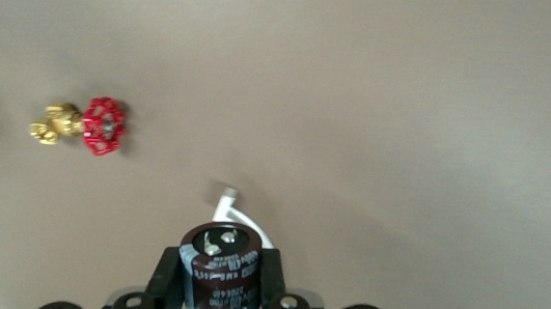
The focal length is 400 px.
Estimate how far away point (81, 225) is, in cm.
40.2
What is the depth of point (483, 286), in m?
0.36
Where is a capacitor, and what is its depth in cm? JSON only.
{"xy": [220, 252], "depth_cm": 14.3}
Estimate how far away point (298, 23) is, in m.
0.34
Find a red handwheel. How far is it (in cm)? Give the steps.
Position in the image: (103, 118)
Edges: (102, 97), (105, 153)
Apparent size = √((105 - 102)² + (153 - 97)²) = 56 px
Actual size ≈ 4.8 cm
Depth = focal length · actual size / apparent size = 400 · 4.8 / 56 = 34.3 cm
